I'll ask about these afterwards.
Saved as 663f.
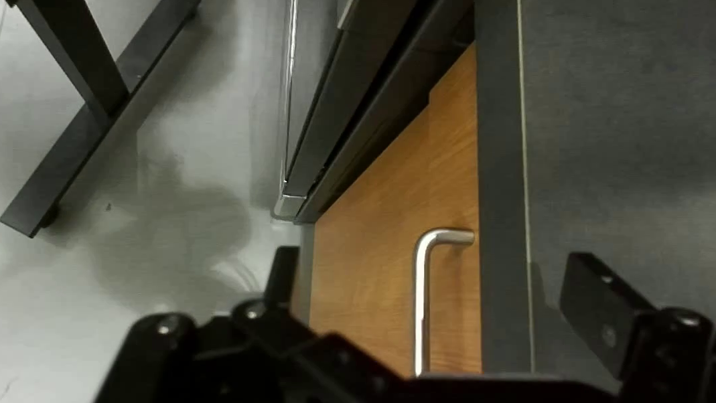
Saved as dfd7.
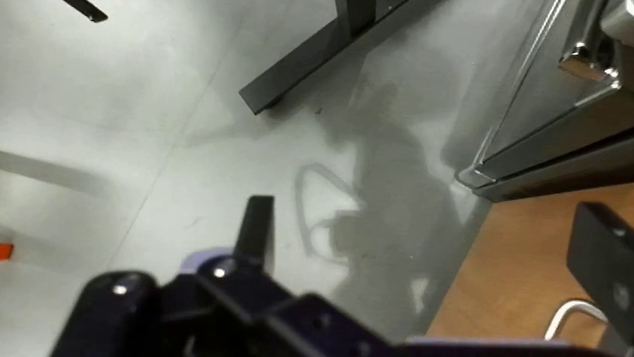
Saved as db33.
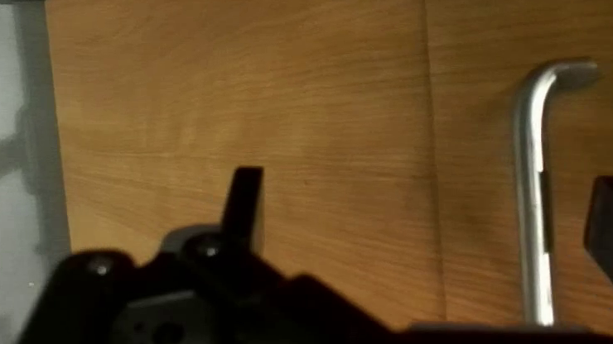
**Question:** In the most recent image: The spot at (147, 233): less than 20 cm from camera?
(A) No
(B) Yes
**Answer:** A

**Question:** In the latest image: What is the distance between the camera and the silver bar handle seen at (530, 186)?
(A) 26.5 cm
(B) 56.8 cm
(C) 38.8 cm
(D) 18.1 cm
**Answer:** D

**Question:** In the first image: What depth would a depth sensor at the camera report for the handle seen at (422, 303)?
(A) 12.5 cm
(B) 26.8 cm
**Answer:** B

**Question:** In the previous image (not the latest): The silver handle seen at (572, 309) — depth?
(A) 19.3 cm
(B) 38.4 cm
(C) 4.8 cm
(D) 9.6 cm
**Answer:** B

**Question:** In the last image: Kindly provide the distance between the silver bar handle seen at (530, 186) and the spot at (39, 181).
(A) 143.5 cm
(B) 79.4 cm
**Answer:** B

